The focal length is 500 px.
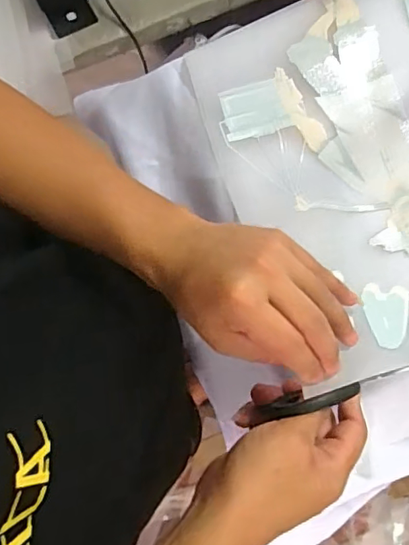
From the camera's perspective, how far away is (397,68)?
1.397 feet

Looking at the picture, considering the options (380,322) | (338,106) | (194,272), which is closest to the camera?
(194,272)

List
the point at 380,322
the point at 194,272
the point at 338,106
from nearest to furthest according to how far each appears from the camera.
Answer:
the point at 194,272, the point at 380,322, the point at 338,106

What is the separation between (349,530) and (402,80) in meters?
1.095

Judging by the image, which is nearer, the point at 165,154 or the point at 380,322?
the point at 380,322

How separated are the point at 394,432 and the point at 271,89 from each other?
30.0cm

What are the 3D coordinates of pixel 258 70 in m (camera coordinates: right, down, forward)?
(0.048, -0.183, 0.427)

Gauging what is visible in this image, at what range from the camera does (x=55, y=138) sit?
1.170 ft

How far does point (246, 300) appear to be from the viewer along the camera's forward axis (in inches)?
12.11

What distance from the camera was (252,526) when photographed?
33.3 cm

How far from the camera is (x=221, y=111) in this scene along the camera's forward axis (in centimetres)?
42.6

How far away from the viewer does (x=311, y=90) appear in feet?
1.398

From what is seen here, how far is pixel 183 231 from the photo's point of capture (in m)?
0.353

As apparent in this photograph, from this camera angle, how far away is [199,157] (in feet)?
1.448

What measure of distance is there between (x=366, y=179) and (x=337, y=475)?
0.230 m

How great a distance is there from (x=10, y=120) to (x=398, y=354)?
0.326 metres

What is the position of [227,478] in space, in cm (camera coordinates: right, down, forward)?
(1.6, 12.0, 33.9)

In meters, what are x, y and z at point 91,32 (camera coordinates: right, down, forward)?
(-0.141, -0.296, 0.593)

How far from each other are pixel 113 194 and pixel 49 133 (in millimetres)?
63

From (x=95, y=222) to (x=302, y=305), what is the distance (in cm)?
15.1

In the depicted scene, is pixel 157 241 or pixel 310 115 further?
pixel 310 115

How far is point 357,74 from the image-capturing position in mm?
426
